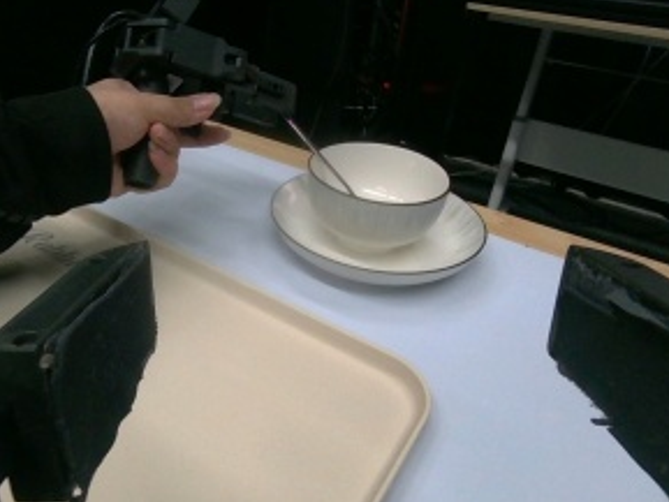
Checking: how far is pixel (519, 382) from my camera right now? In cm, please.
In this image, the depth of pixel (519, 382) is roughly 32.4 cm.
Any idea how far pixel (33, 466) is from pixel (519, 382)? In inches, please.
Between pixel (33, 466) and pixel (519, 382), the distance is 12.1 in.
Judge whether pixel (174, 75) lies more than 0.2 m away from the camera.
Yep.
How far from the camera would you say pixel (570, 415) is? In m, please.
Relative to the camera, pixel (570, 415) sits at a depth of 0.306 m.
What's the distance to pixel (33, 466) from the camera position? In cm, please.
The z-distance from the camera to pixel (33, 466) is 6.7 cm.
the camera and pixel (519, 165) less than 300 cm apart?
Yep.
